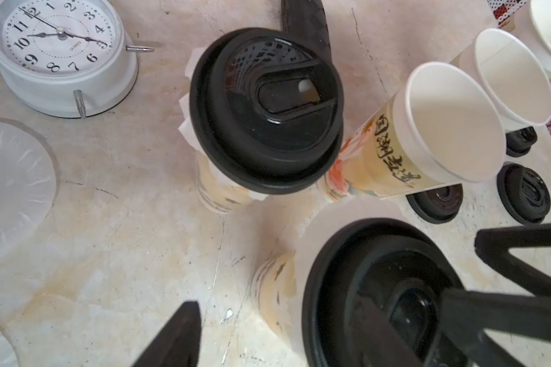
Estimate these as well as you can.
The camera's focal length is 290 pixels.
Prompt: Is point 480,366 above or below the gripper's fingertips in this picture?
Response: Below.

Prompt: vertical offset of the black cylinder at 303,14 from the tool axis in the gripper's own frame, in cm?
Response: 6.3 cm up.

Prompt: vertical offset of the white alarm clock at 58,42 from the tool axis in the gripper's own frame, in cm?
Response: 5.0 cm up.

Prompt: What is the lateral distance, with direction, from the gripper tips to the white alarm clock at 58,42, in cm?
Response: 19.5 cm to the left.

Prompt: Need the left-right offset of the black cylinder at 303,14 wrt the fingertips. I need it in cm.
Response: 3.8 cm to the right.

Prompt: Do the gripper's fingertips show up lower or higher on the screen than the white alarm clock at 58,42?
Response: Lower.

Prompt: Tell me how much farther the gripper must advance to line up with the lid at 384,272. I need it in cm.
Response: About 2.9 cm.

